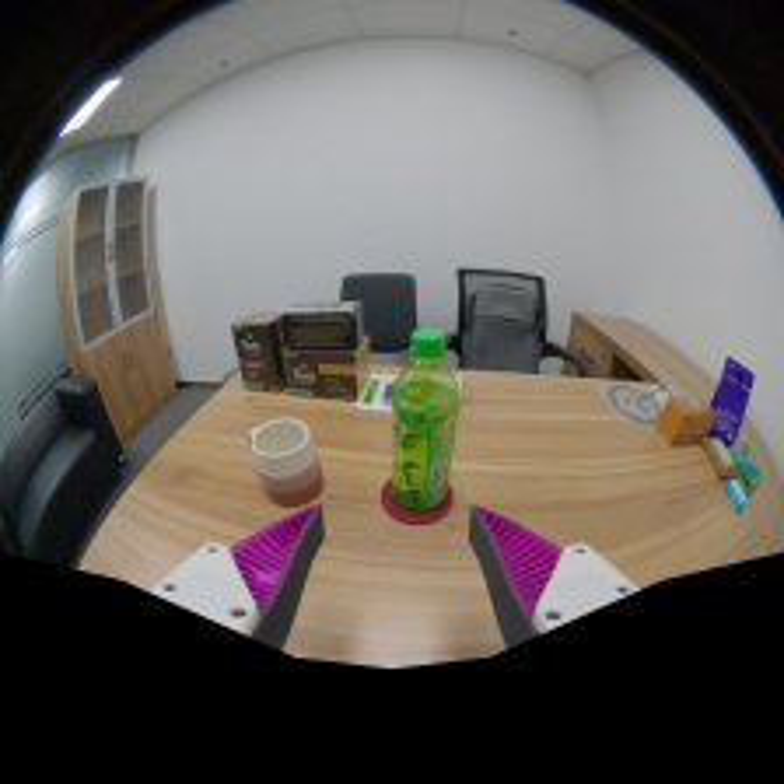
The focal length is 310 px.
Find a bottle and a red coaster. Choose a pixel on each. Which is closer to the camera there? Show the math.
Bottle: pixel (421, 428), depth ≈ 27.4 cm
Red coaster: pixel (418, 516), depth ≈ 32.7 cm
Comparison: 27.4 < 32.7
Closer: bottle
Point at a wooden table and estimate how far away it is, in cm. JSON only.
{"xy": [526, 456], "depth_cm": 41.1}
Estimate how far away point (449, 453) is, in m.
0.303
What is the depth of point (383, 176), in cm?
129.9
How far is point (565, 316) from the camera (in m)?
1.517
